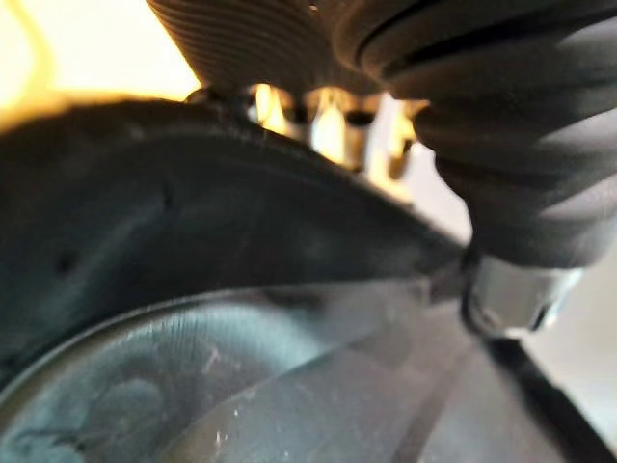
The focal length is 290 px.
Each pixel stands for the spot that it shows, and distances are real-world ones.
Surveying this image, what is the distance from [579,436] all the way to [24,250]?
192 mm

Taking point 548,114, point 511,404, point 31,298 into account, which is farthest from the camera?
point 511,404

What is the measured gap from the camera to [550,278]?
0.084m

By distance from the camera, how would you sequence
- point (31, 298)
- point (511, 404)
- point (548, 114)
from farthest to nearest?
point (511, 404) → point (31, 298) → point (548, 114)

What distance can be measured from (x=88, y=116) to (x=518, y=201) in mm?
110

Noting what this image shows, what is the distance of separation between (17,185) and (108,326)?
41 millimetres

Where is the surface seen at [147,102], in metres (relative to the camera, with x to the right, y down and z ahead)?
(-0.049, -0.040, 0.084)

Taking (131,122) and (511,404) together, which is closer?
(131,122)

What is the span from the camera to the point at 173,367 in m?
0.080

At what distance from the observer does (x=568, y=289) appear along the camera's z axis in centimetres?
9.2

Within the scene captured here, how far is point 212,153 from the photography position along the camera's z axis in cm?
8.6

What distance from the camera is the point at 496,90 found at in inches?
1.81

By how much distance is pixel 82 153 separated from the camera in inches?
2.92

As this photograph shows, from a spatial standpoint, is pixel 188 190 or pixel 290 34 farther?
pixel 188 190

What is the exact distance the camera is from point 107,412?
7.0 cm

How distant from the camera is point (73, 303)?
0.075 meters

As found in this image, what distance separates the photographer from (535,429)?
0.113 meters

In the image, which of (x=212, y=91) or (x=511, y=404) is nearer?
(x=212, y=91)

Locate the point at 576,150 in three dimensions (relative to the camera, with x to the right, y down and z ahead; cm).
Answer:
(4.3, -1.5, 4.8)

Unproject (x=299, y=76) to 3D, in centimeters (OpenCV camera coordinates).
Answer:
(-0.5, -4.3, 7.7)

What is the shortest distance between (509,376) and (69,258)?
0.524ft
